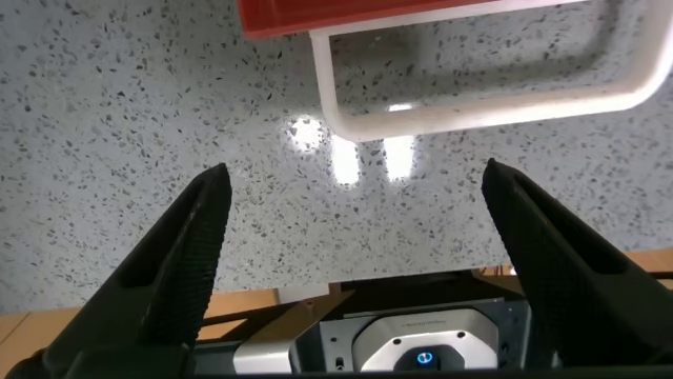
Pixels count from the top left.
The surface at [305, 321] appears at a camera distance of 12.8 inches.
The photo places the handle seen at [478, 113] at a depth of 5.9 inches.
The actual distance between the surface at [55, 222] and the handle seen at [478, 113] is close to 9.8 inches.
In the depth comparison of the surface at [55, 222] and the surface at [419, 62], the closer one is the surface at [419, 62].
